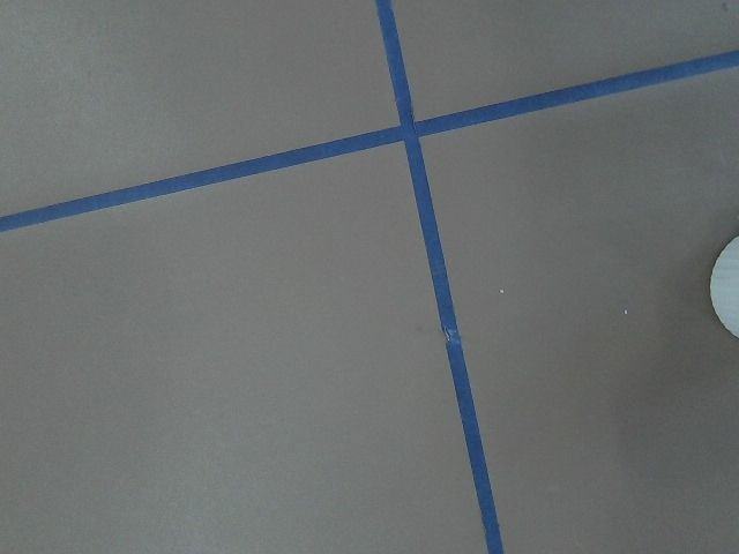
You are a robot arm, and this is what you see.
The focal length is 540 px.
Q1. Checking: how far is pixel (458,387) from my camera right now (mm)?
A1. 352 mm.

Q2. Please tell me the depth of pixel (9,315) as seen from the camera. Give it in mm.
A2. 373 mm.

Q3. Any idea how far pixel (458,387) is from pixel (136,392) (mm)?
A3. 219 mm.

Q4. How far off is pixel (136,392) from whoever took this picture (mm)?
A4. 369 mm.

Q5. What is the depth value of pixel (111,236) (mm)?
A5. 365 mm.

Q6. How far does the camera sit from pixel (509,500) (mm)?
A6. 353 mm.

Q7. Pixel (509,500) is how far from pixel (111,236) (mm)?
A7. 320 mm.

